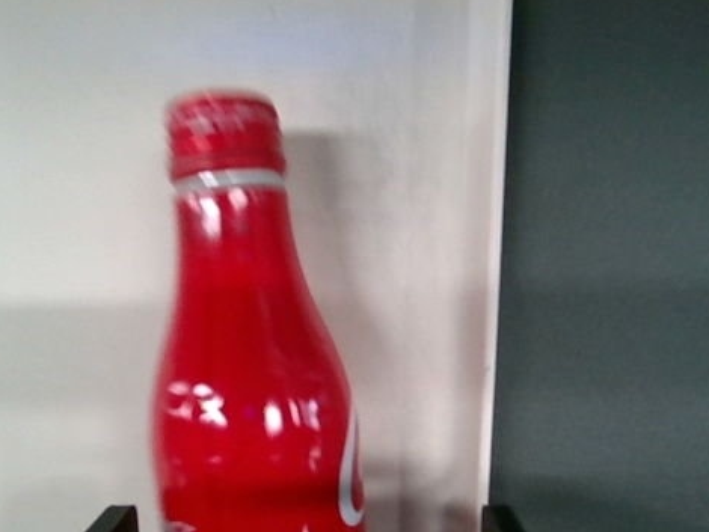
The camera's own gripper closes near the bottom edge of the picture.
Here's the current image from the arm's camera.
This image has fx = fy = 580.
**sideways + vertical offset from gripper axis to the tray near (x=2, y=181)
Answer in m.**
0.104 m left, 0.093 m up

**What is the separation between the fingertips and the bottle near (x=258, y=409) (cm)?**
around 4.0 cm

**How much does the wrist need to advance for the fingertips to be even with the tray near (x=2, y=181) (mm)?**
around 50 mm

